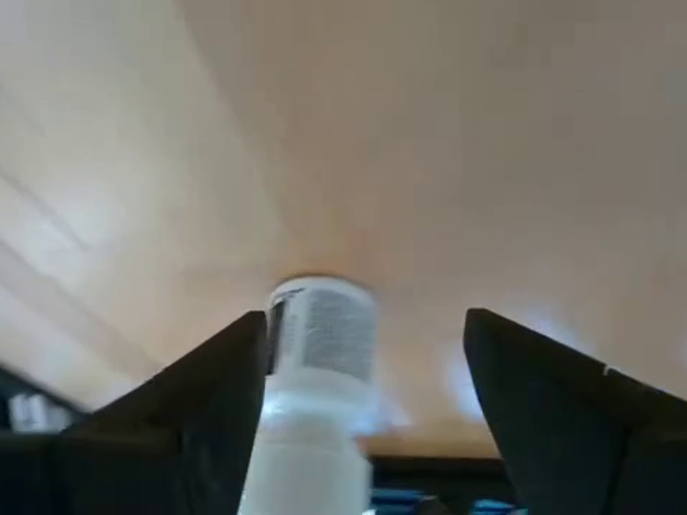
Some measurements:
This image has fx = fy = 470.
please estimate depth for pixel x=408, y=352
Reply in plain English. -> Around 0.165 metres.
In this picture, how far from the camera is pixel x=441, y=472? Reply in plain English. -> Looks like 0.269 metres.
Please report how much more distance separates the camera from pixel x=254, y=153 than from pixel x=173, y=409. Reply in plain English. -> 0.038 metres behind.
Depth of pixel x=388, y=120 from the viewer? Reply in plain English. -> 0.090 metres from the camera.
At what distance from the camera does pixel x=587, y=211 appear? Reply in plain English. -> Maybe 0.104 metres.
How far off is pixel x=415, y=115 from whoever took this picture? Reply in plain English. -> 0.089 metres or so.
